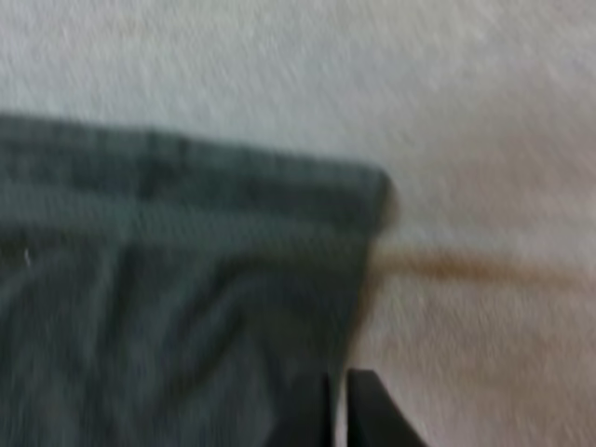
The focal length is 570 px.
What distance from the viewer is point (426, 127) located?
1.119 ft

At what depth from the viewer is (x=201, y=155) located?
1.154 feet

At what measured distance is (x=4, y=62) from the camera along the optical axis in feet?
1.235

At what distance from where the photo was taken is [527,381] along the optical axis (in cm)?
31.2

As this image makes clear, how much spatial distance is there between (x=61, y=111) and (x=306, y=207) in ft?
0.560

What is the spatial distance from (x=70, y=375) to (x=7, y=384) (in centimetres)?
3.8

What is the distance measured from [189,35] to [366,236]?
173mm

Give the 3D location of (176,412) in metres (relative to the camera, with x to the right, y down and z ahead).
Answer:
(-0.073, 0.102, 0.324)

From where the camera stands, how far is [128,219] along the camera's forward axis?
0.350 m

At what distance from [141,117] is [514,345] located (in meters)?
0.261

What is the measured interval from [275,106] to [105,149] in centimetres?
11.0

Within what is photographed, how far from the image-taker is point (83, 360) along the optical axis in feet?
1.098

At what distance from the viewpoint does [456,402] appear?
0.312 meters

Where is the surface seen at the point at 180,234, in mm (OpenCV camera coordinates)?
(-76, 1, 346)

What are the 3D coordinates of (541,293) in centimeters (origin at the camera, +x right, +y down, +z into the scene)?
(13.2, 3.4, 31.9)

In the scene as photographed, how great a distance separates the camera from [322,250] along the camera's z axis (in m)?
0.334

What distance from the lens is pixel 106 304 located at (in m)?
0.340

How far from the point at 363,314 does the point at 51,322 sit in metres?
0.185
